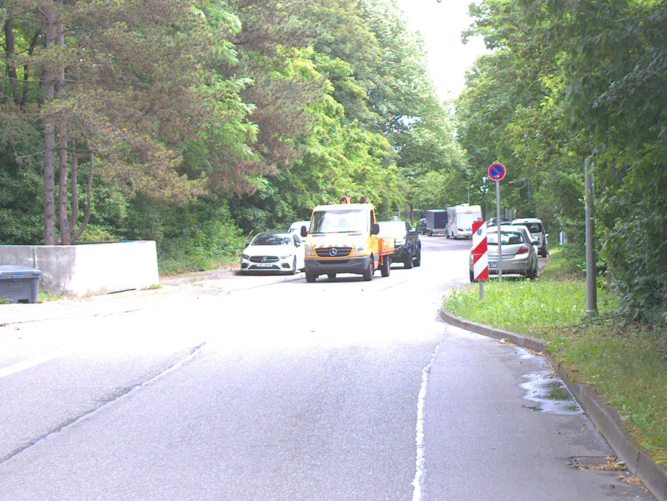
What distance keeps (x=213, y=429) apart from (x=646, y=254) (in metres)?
8.73

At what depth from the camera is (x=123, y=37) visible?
3618 centimetres

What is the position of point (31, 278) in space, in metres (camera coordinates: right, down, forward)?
(-5.58, 0.51, 28.51)

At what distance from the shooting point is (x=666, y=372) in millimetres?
12837

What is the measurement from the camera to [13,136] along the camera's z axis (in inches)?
1669

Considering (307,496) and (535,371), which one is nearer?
(307,496)

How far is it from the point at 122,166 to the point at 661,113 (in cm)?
2325

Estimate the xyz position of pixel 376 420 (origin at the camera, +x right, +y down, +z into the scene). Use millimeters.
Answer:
(339, 1332, 12147)

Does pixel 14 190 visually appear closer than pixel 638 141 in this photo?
No

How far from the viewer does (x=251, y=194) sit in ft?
179

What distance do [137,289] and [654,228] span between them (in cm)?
1767

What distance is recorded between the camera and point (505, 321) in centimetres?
2203

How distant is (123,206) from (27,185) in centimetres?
289

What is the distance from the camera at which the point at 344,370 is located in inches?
637

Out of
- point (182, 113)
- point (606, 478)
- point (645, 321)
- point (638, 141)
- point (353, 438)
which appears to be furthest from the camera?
point (182, 113)

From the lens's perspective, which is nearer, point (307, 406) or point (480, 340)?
point (307, 406)

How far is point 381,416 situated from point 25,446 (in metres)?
2.99

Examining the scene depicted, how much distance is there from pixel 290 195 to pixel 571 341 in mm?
46622

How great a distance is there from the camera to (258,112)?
46.5 meters

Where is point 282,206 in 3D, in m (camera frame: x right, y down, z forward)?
(-2.14, -1.82, 64.48)

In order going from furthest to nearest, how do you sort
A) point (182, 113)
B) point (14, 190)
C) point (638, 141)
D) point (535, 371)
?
point (14, 190)
point (182, 113)
point (535, 371)
point (638, 141)

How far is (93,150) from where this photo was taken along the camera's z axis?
37.5 meters

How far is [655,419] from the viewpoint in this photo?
1063 centimetres
